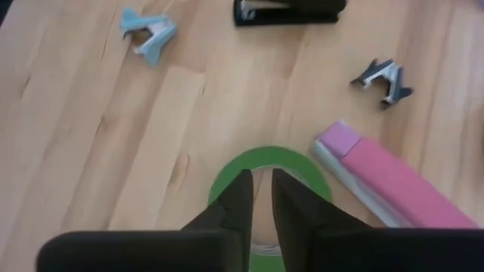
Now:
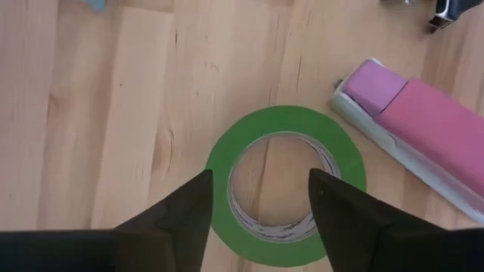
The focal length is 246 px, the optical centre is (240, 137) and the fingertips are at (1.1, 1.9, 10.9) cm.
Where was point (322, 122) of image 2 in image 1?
[304, 162]
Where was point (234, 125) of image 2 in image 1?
[239, 156]
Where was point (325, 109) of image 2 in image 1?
[307, 154]
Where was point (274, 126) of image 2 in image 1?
[268, 160]
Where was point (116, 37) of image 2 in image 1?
[161, 84]
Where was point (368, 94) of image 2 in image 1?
[336, 144]
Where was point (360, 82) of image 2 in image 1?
[331, 135]
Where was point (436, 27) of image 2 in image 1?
[387, 106]
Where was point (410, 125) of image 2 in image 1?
[362, 167]
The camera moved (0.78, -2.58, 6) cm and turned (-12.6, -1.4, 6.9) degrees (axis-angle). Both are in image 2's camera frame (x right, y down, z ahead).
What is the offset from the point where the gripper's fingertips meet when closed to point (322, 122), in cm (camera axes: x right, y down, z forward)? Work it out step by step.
In image 1: (304, 162)
Lens distortion: small
With the camera's turn undone = (304, 162) rotated by (12.6, 1.4, -6.9) degrees = (310, 99)
Disparity in y = 99 − 122 = -23 px
Pixels from centre = 99 − 137 = -38 px
Depth = (focal length × move down − pixels from centre × move ahead) / disparity = (246 × (-2.58) − (-38) × 6) / (-23) = (-634.68 − (-228)) / (-23) = -406.68 / (-23) = 17.7 cm
Right of the camera = (x − centre x) × depth / focal length = (322 − 240) × 17.7 / 246 = 5.9 cm
Down from the camera = (y − centre y) × depth / focal length = (122 − 137) × 17.7 / 246 = -1.1 cm
Offset = (right, down, depth) − fingertips = (5.9, -1.1, 17.7) − (1.1, 1.9, 10.9) = (4.8, -3.0, 6.8) cm
Between the fingers? no
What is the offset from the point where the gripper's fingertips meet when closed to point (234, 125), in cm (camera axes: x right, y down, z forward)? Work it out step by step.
In image 1: (239, 156)
Lens distortion: small
With the camera's turn undone = (239, 156) rotated by (12.6, 1.4, -6.9) degrees = (244, 101)
Disparity in y = 101 − 125 = -24 px
Pixels from centre = 101 − 137 = -36 px
Depth = (focal length × move down − pixels from centre × move ahead) / disparity = (246 × (-2.58) − (-36) × 6) / (-24) = (-634.68 − (-216)) / (-24) = -418.68 / (-24) = 17.4 cm
Right of the camera = (x − centre x) × depth / focal length = (234 − 240) × 17.4 / 246 = -0.4 cm
Down from the camera = (y − centre y) × depth / focal length = (125 − 137) × 17.4 / 246 = -0.8 cm
Offset = (right, down, depth) − fingertips = (-0.4, -0.8, 17.4) − (1.1, 1.9, 10.9) = (-1.5, -2.7, 6.5) cm
Between the fingers? no
